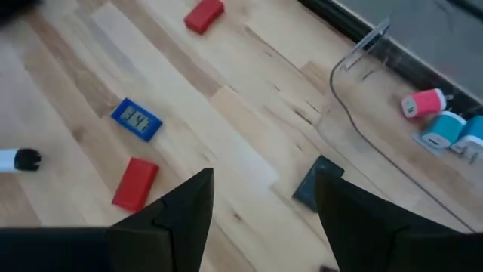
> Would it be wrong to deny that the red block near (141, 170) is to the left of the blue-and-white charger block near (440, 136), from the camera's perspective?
Yes
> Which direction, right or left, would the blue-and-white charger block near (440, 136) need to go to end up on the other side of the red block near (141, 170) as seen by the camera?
Left
